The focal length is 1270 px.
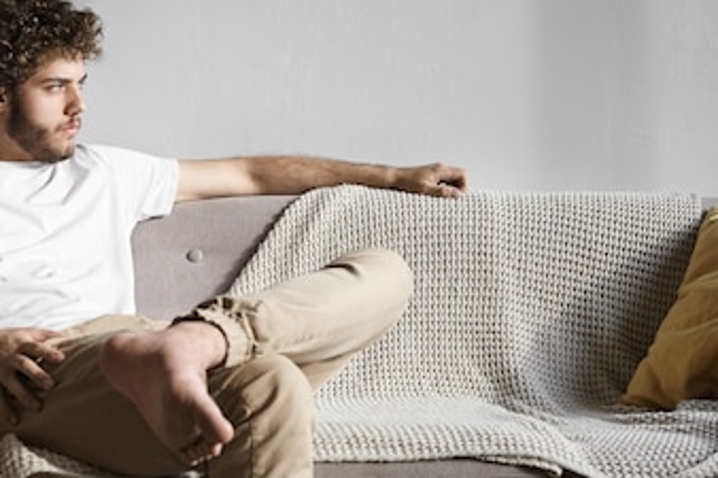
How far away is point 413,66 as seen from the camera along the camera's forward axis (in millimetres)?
2660

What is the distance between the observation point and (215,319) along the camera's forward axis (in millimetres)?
1671

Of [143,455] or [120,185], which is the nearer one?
[143,455]

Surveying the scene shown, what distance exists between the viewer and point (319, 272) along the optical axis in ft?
6.37

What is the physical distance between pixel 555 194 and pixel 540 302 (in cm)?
22

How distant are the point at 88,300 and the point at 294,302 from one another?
0.53 m

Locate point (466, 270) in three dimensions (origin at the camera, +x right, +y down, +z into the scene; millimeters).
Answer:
(197, 58, 2378)

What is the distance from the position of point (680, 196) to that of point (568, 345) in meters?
0.37

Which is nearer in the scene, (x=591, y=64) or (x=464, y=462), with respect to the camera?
(x=464, y=462)

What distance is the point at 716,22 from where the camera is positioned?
104 inches

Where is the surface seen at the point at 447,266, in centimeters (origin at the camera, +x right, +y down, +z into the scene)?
(16, 5, 238)

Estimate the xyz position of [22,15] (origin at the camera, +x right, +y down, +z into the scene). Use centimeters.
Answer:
(-61, -40, 224)

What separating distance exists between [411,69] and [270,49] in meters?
0.30

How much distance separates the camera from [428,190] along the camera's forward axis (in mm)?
2454

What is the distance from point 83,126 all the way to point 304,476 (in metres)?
1.28

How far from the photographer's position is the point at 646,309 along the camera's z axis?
2.36 meters

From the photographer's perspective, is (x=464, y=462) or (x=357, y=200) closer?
(x=464, y=462)

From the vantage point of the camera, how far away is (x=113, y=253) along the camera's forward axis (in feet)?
7.53

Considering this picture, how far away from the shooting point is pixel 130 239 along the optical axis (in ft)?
7.90

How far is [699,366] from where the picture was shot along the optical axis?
2140 mm

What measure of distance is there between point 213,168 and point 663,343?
0.90 metres
